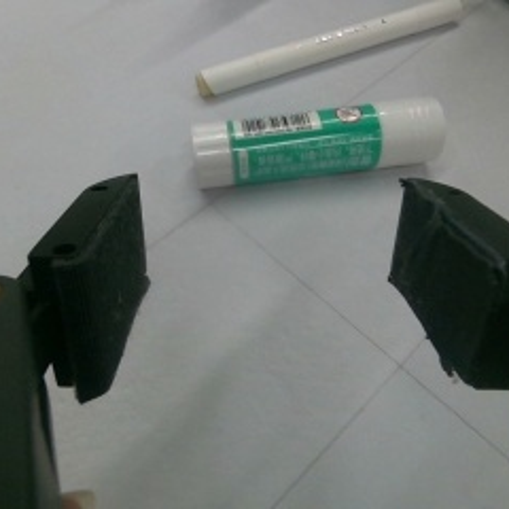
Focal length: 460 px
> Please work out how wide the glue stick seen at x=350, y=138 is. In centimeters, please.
2.4 centimeters
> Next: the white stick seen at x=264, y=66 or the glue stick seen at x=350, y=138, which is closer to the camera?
the glue stick
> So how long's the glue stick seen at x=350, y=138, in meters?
0.094 meters
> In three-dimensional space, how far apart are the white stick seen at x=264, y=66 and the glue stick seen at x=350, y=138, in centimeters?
7.0 centimeters
